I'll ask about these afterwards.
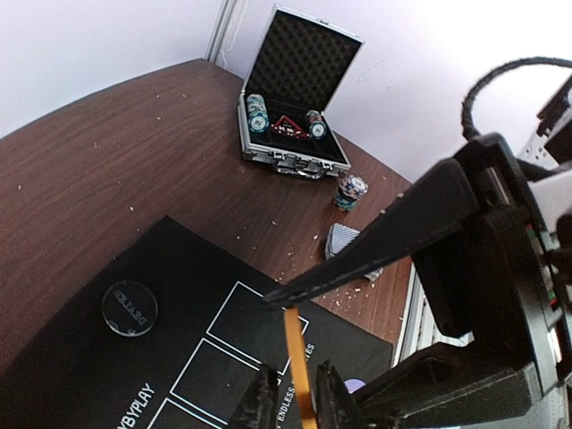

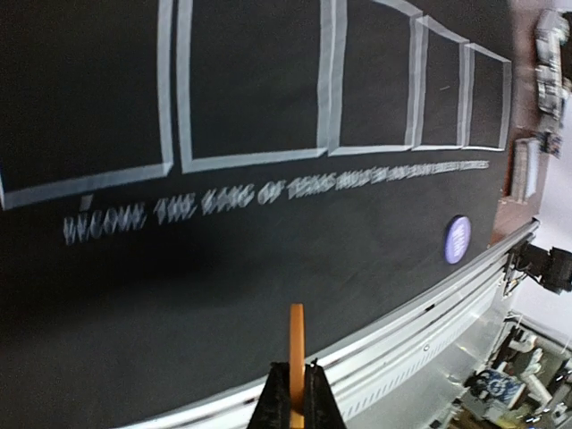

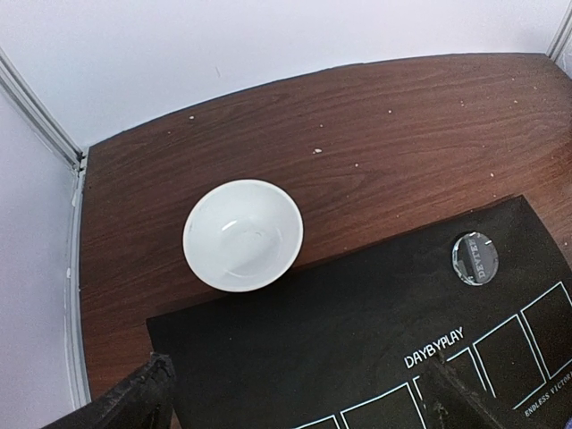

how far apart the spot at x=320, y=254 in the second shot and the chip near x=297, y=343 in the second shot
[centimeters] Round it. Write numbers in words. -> nine centimetres
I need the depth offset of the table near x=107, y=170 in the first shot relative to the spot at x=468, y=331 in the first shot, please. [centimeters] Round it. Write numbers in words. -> twenty-six centimetres
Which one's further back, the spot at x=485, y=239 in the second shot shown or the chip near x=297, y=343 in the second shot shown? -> the spot at x=485, y=239 in the second shot shown
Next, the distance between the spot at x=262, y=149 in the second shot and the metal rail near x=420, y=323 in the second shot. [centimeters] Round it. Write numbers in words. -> twenty-seven centimetres
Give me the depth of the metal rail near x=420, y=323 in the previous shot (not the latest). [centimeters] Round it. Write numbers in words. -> thirty centimetres
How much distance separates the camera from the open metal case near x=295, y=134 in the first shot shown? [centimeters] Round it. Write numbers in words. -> sixty centimetres
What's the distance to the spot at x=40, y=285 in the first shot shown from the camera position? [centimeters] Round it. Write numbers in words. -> twenty-four centimetres
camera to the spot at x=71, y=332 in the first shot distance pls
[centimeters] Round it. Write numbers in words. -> twenty-three centimetres
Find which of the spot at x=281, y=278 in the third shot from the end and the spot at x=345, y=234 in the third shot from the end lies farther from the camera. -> the spot at x=345, y=234 in the third shot from the end
